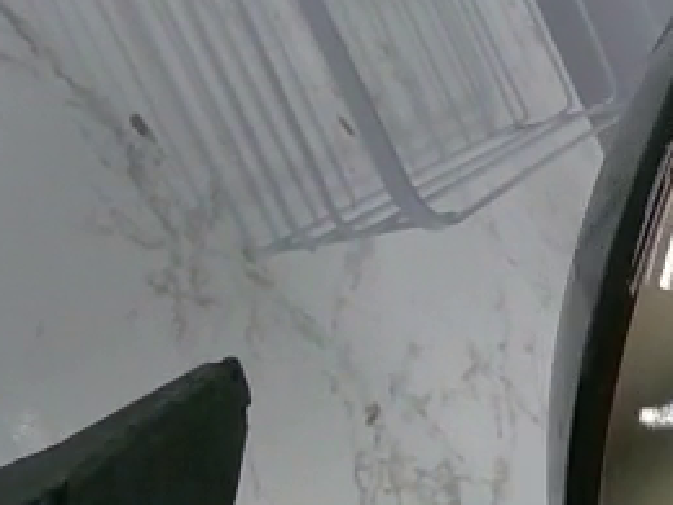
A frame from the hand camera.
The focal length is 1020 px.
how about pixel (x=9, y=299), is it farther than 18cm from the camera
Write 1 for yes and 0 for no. 1
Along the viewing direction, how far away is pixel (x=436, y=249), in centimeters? 55.4cm
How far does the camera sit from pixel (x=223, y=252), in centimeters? 44.6cm
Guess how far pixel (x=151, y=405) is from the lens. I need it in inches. 5.1in
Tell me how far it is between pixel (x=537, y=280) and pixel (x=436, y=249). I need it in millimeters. 97mm
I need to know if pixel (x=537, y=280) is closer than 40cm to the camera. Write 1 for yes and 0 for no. 0
